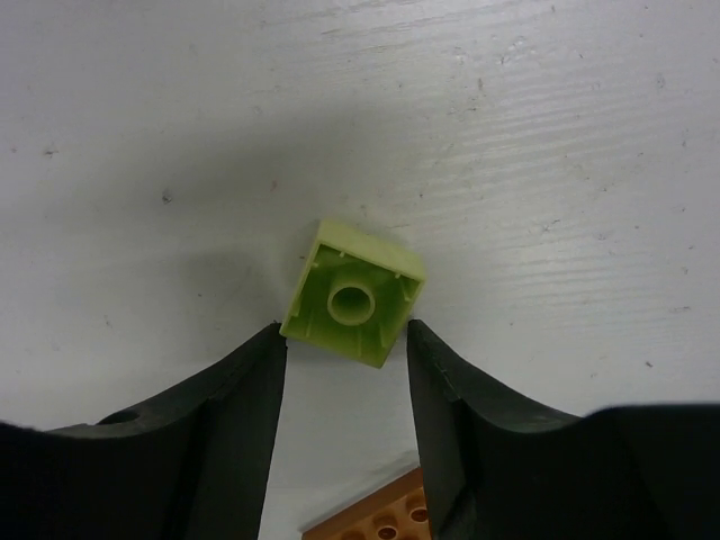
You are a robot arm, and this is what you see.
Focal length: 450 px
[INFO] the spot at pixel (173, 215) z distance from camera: 5 inches
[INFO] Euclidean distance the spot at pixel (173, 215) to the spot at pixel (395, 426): 4 inches
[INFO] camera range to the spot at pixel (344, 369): 6 inches
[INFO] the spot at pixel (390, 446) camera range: 7 inches
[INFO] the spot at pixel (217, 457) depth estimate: 3 inches
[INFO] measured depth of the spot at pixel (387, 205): 5 inches
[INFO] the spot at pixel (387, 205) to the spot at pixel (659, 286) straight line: 4 inches
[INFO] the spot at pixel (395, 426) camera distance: 7 inches
